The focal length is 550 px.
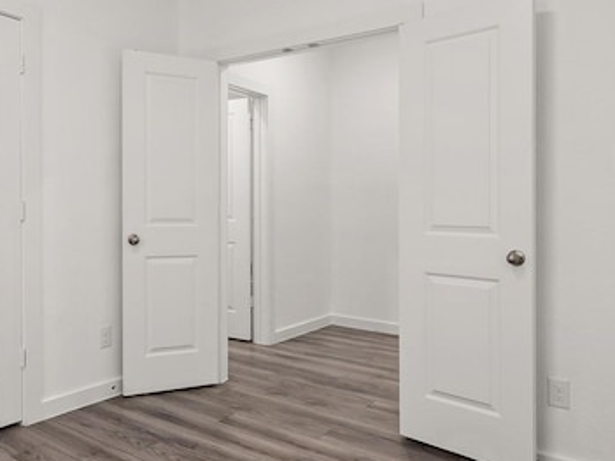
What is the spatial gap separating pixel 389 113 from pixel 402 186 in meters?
2.54

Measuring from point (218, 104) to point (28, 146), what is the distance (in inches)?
50.4

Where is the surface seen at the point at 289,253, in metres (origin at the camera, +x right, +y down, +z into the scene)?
(-0.18, 0.20, 4.90)

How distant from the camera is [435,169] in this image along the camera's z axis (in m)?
2.75

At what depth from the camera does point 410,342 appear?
287cm

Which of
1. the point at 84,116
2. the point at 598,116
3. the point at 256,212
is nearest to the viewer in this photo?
the point at 598,116

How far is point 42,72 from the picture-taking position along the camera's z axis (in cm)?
282

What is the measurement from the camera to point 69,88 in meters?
2.98

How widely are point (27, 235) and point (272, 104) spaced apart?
2.50 m

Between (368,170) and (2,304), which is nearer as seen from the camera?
(2,304)

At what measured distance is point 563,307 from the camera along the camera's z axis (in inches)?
102

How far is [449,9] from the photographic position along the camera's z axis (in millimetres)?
2820

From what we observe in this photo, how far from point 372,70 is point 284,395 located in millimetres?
3203

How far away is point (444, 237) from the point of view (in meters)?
2.74

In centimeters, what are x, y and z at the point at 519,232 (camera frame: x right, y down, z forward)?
(89, 0, 254)

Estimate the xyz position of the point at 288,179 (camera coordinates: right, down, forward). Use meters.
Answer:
(-0.19, -0.45, 4.89)

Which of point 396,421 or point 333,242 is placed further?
point 333,242

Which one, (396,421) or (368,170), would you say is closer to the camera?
(396,421)

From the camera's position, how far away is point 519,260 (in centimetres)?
252

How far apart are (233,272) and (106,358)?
170 centimetres

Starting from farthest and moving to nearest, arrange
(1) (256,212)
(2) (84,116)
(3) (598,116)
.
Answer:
1. (1) (256,212)
2. (2) (84,116)
3. (3) (598,116)

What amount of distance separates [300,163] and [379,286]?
53.3 inches

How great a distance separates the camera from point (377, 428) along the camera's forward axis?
9.82 feet
